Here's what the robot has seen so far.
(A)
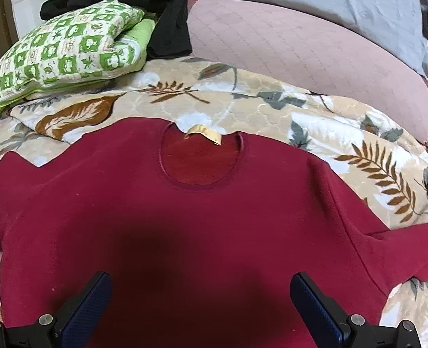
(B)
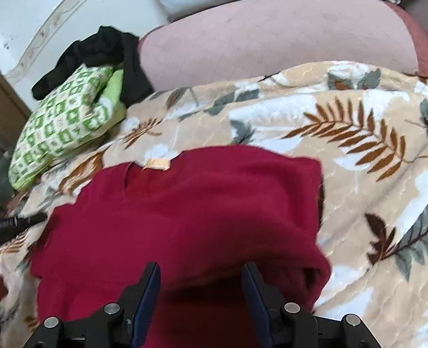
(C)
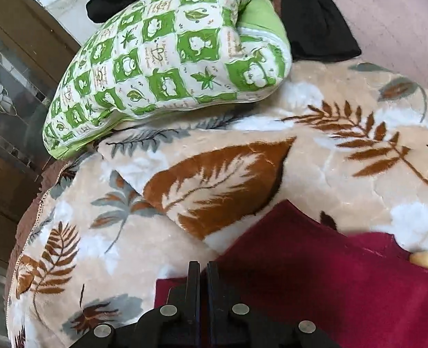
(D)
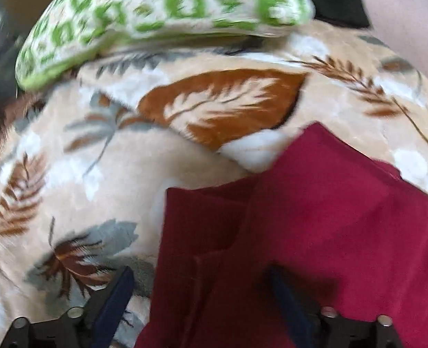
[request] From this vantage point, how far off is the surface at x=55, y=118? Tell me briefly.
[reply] The camera is 265 millimeters from the surface at x=55, y=118.
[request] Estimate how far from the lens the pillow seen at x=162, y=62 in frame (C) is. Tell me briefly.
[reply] 205 millimeters.
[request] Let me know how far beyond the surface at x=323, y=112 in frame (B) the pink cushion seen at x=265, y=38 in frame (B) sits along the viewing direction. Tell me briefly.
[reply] 82 millimeters more distance.
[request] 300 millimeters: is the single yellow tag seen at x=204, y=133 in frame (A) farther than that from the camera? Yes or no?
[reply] No.
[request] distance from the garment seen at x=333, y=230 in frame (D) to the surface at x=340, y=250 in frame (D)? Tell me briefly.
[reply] They're about 13 millimeters apart.
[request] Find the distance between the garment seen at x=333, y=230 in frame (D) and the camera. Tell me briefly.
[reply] Depth: 113 millimeters.
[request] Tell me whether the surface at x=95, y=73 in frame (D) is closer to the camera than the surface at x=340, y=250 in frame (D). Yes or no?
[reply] No.
